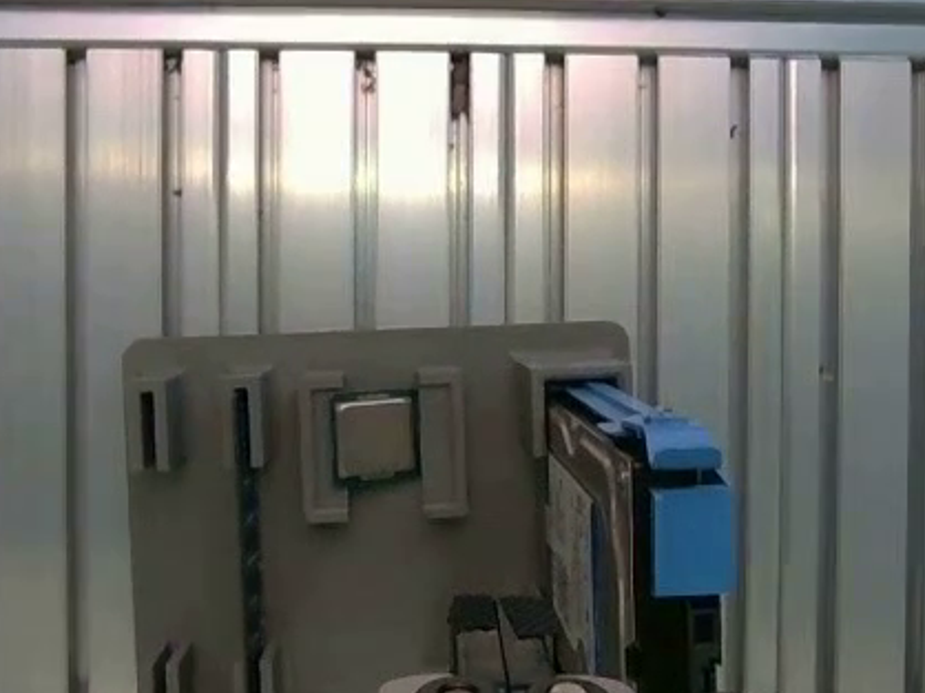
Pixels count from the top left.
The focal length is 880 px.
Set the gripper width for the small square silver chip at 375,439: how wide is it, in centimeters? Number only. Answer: 3.2
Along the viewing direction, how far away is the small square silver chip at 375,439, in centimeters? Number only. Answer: 35.0
